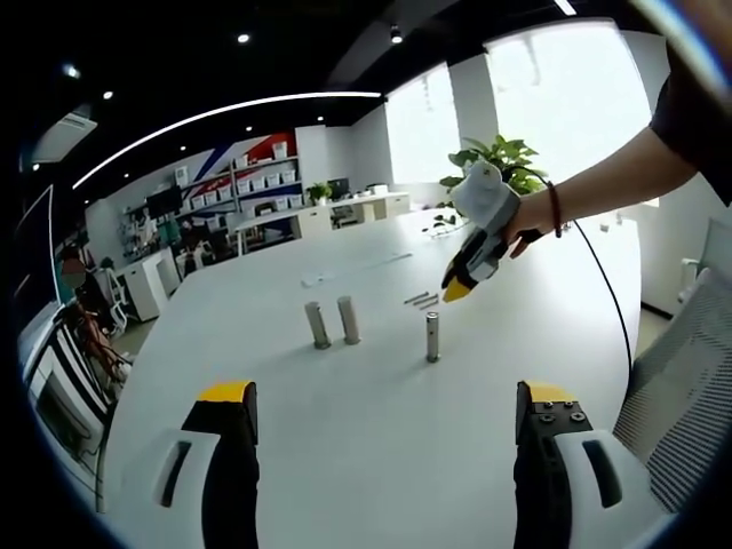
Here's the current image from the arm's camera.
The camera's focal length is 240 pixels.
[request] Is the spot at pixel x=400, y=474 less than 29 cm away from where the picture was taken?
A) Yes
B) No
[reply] A
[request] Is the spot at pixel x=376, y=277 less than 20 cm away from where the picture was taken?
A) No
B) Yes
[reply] A
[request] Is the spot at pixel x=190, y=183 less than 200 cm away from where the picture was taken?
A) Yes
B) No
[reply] B
